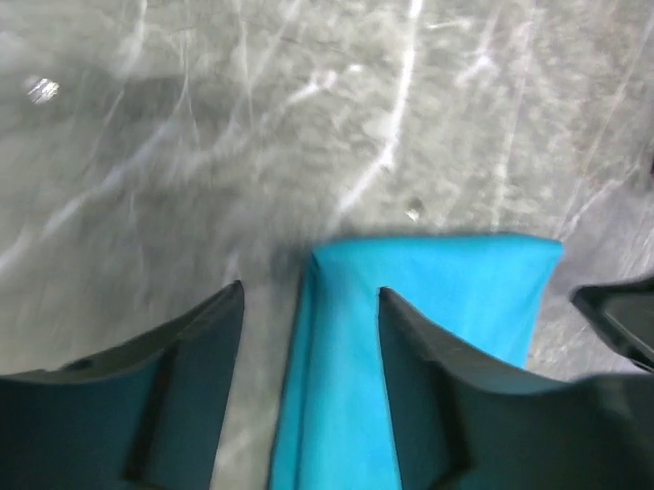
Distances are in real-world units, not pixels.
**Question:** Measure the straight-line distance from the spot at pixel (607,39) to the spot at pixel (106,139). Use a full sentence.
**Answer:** The vector from the spot at pixel (607,39) to the spot at pixel (106,139) has a length of 14.5 inches.

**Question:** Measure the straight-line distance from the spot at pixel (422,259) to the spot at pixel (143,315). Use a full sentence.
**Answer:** The vector from the spot at pixel (422,259) to the spot at pixel (143,315) has a length of 5.6 inches.

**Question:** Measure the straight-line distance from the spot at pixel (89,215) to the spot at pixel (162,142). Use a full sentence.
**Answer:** The vector from the spot at pixel (89,215) to the spot at pixel (162,142) has a length of 1.4 inches.

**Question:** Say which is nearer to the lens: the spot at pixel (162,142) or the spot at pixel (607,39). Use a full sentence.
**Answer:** Looking at the spot at pixel (162,142) and the spot at pixel (607,39), what sits nearer the lens is the spot at pixel (162,142).

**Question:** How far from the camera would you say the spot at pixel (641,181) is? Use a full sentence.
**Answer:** By my estimate, the spot at pixel (641,181) is 17.9 inches from the camera.

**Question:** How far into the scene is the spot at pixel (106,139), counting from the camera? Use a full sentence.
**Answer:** The estimated depth of the spot at pixel (106,139) from the camera is 5.0 inches.

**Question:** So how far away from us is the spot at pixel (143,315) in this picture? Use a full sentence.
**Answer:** The depth of the spot at pixel (143,315) is 6.0 inches.

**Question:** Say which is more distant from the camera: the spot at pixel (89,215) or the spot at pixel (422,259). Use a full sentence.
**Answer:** Ranking the spot at pixel (89,215) and the spot at pixel (422,259) by depth, the farther comes out as the spot at pixel (422,259).

